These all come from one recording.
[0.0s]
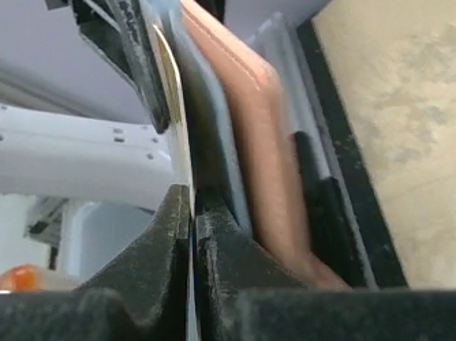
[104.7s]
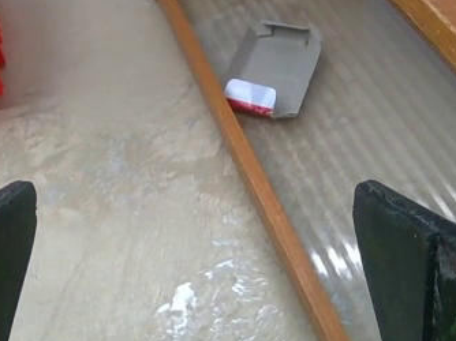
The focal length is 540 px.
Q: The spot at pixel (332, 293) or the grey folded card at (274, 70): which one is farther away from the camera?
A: grey folded card at (274, 70)
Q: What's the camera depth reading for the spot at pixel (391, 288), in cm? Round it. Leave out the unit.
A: 13
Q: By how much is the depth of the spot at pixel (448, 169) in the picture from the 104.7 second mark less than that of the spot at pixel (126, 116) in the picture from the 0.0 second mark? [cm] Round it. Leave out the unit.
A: 48
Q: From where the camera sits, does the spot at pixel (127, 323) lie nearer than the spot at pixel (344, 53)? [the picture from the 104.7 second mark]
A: Yes
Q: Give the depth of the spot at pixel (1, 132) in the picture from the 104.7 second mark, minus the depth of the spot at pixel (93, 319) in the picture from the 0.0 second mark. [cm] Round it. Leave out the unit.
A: 31
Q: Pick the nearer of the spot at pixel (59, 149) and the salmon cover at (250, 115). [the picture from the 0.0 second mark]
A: salmon cover at (250, 115)
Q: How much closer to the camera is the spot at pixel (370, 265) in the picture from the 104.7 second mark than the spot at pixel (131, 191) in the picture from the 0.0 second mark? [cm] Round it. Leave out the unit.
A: 28
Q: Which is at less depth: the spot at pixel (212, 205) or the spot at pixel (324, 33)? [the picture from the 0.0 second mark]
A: spot at pixel (212, 205)
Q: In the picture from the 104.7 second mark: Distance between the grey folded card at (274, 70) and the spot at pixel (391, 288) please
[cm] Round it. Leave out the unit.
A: 25
